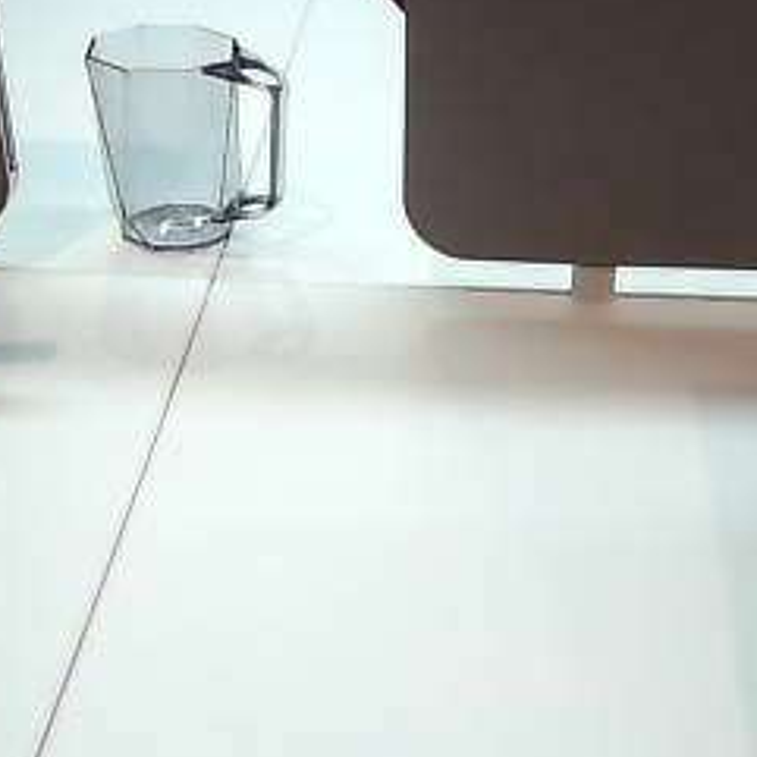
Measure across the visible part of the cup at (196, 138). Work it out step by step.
True size: about 11.8 cm
Endpoints: (174, 25), (216, 241)
Size in the image = sqrt((216 - 174)^2 + (241 - 25)^2) = 220 px
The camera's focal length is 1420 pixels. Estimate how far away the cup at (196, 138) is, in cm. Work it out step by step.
Distance = focal length * true size / size in the image = 1420 * 11.8 / 220 = 76.2 cm
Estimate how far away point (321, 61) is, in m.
1.082
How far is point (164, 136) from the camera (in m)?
0.750
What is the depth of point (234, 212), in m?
0.795
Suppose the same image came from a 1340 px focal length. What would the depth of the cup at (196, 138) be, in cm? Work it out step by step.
Distance = focal length * true size / size in the image = 1340 * 11.8 / 220 = 71.9 cm
